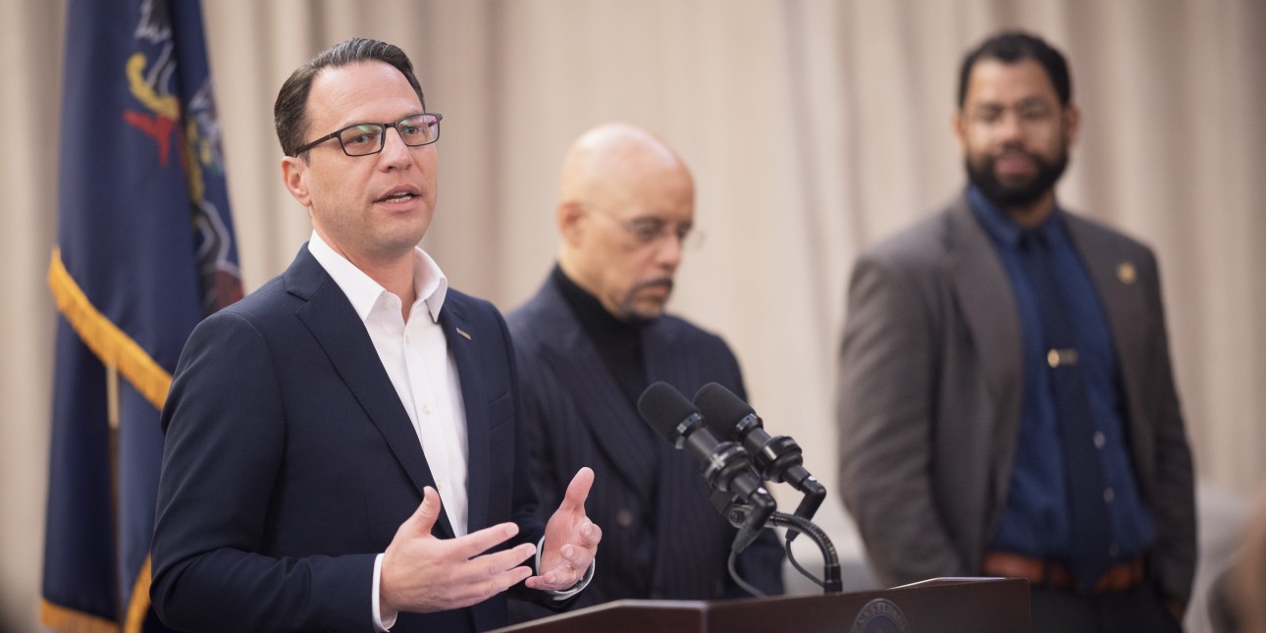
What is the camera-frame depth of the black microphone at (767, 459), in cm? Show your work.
Edge pixels: (703, 386), (821, 503)
Actual span across the line of sight ≈ 17.8 cm
Span in the image = √((821 − 703)² + (503 − 386)²) = 166 px
Focal length ≈ 4060 px
Distance = focal length × actual span / span in the image = 4060 × 17.8 / 166 = 435.3 cm
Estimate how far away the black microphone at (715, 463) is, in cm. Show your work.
Edge pixels: (655, 382), (759, 534)
Actual span across the line of sight ≈ 19.6 cm
Span in the image = √((759 − 655)² + (534 − 382)²) = 184 px
Distance = focal length × actual span / span in the image = 4060 × 19.6 / 184 = 432.5 cm
